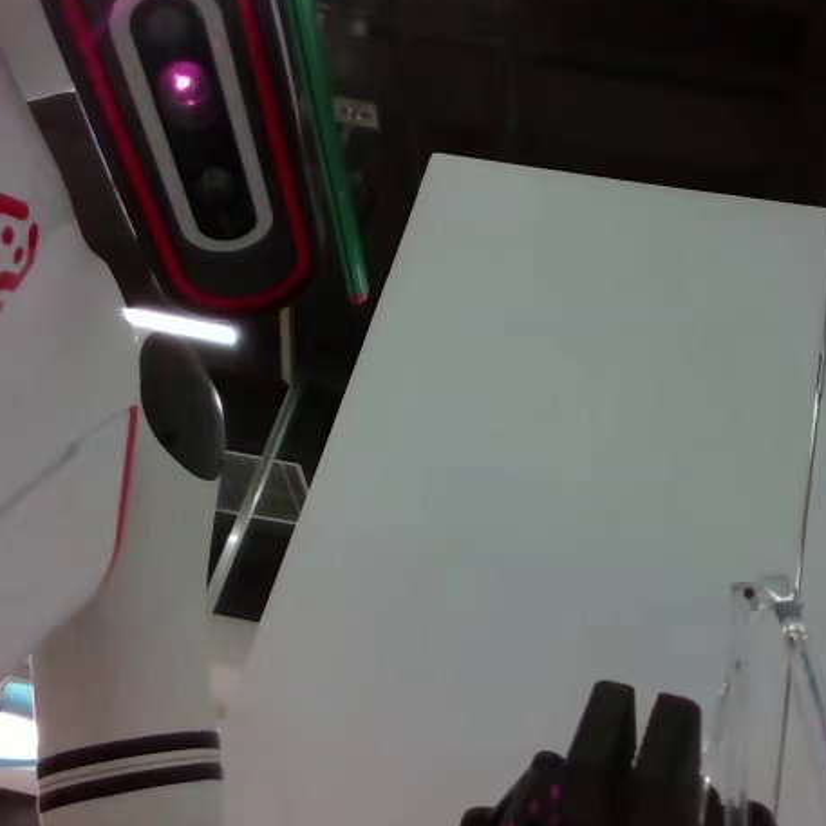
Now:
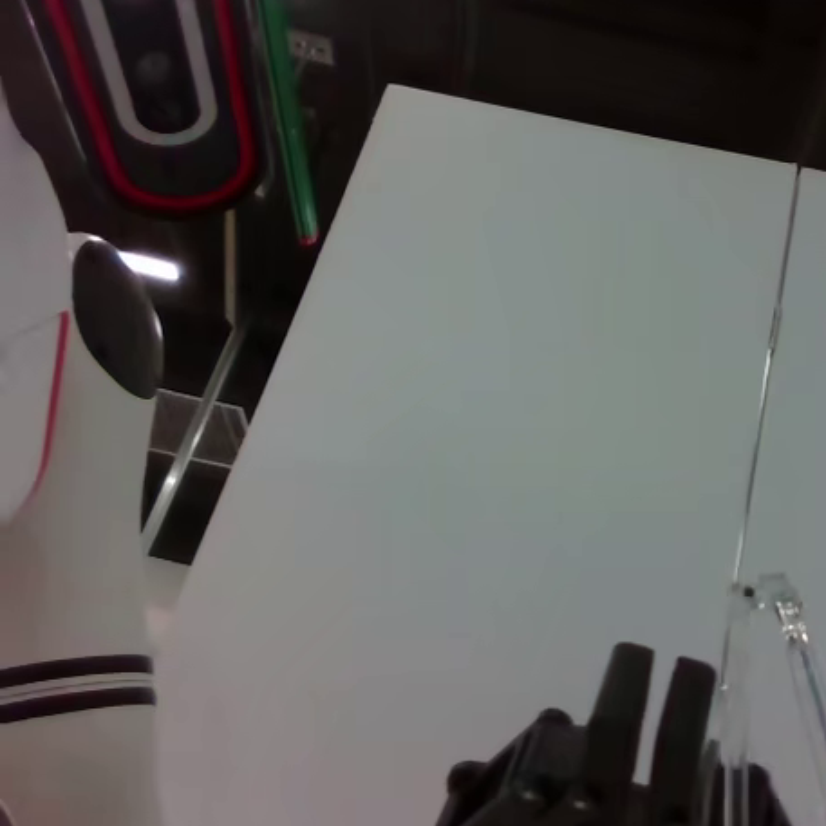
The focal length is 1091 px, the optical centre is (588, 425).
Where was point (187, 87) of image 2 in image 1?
[243, 197]
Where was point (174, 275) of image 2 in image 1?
[231, 339]
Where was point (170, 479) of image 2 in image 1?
[233, 537]
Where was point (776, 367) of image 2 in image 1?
[823, 412]
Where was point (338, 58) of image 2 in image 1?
[383, 123]
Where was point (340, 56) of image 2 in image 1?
[385, 121]
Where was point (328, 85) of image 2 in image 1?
[374, 149]
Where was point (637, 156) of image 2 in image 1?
[676, 210]
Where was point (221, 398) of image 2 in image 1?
[280, 455]
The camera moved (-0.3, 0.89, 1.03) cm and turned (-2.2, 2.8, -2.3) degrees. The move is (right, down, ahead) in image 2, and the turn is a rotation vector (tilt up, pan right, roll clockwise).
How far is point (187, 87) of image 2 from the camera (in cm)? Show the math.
In image 1: (243, 197)
Lens distortion: small
Without the rotation = (243, 197) rotated by (2.2, -2.8, 2.3) degrees = (191, 134)
Parallax in y = 134 - 87 = 47 px
Pixels from centre = 134 - 425 = -291 px
Depth = (focal length * move down - pixels from centre * move ahead) / parallax = (1091 * 0.89 - (-291) * 1.03) / 47 = (970.99 - (-299.73)) / 47 = 1270.72 / 47 = 27.0 cm
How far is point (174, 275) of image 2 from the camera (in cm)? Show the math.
In image 1: (231, 339)
Lens distortion: small
Without the rotation = (231, 339) rotated by (2.2, -2.8, 2.3) degrees = (174, 279)
Parallax in y = 279 - 275 = 4 px, too small to triangulate
Depth by eye ≈ 388.6 cm
